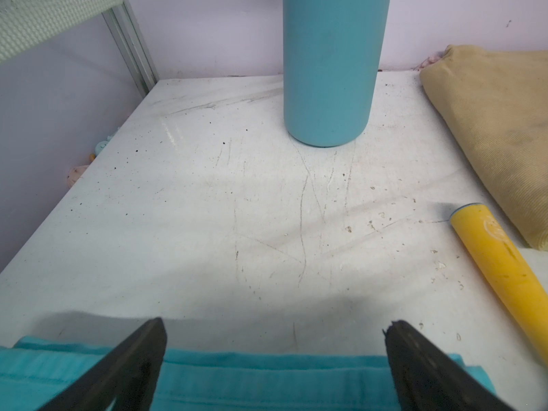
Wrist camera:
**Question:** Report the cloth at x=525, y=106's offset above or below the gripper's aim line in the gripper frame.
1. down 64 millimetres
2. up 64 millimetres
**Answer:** 2

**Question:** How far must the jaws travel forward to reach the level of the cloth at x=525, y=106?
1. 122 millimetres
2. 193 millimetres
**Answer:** 2

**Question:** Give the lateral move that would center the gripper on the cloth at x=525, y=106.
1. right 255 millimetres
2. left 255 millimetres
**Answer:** 1

